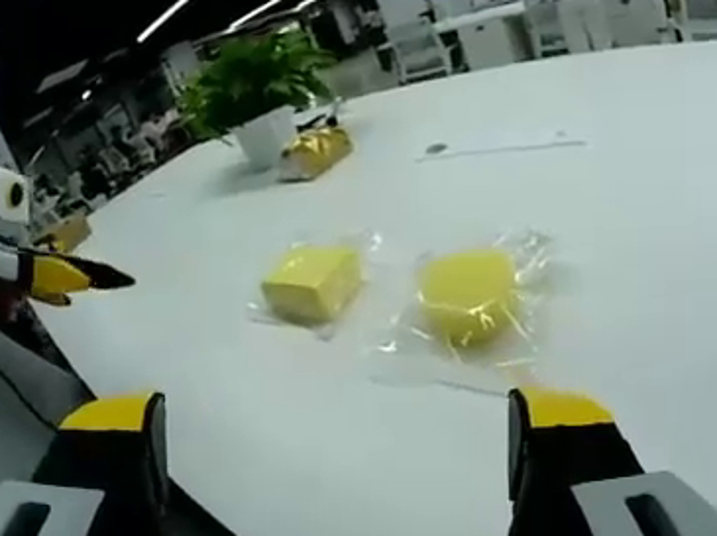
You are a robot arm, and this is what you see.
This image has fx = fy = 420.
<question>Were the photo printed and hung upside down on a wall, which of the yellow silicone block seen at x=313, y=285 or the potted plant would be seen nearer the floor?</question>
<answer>the potted plant</answer>
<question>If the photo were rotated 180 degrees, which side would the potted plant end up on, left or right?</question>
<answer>right</answer>
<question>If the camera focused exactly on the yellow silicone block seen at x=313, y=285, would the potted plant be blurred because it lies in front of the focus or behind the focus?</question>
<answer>behind the focus</answer>
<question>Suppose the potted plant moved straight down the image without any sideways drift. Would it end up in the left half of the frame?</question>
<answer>yes</answer>
